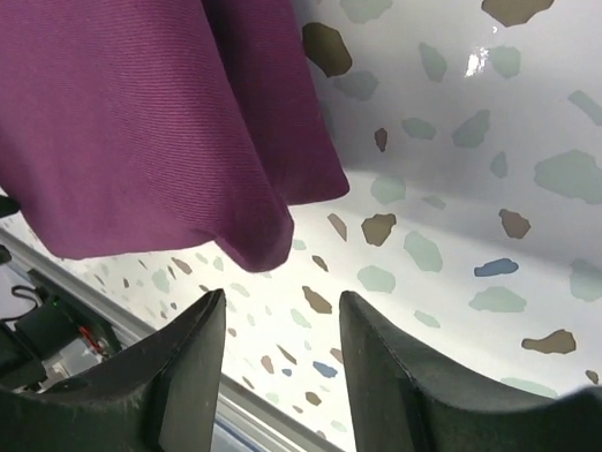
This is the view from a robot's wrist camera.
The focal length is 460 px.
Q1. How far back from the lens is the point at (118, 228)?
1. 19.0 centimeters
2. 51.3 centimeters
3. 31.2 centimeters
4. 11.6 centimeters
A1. 1

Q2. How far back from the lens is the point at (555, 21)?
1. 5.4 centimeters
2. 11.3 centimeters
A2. 2

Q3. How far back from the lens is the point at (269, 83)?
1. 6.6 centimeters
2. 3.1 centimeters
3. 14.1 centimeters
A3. 3

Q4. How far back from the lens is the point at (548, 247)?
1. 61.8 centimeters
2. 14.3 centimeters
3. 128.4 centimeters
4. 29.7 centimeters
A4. 2

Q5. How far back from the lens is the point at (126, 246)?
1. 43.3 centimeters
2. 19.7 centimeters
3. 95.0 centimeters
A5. 2

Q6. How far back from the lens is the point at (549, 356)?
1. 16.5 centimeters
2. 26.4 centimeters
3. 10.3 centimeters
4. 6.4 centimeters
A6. 1

